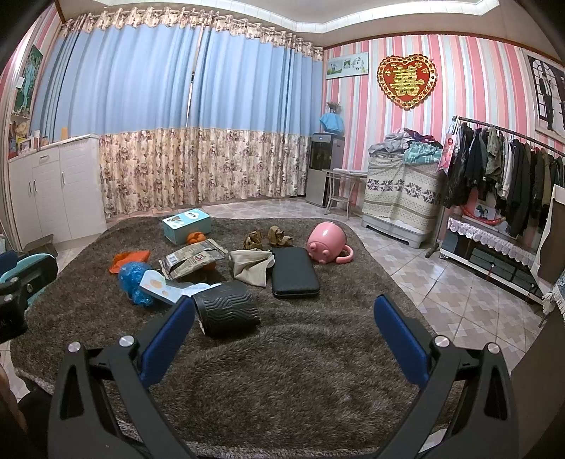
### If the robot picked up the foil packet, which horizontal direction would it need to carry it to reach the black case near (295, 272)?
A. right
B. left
A

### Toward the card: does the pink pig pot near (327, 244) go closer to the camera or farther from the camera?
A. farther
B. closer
B

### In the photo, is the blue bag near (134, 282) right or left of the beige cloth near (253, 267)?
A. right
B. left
B

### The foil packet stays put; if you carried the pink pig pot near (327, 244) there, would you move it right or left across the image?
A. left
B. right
A

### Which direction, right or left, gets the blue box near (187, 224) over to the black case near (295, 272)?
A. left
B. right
B

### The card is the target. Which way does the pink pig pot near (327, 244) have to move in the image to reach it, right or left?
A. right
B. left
B

